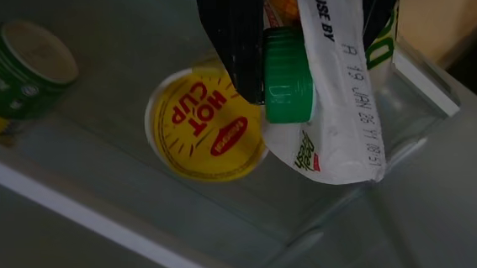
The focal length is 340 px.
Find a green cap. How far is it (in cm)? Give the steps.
Pixel: (288, 85)
Edges: (289, 26), (289, 123)
Span in pixels = 123 - 26 = 97 px
Actual span ≈ 2.4 cm
Depth = focal length × actual span / span in pixels = 340 × 2.4 / 97 = 8.4 cm
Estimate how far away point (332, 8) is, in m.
0.067
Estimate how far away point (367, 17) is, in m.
0.076
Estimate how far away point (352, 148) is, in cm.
8.3
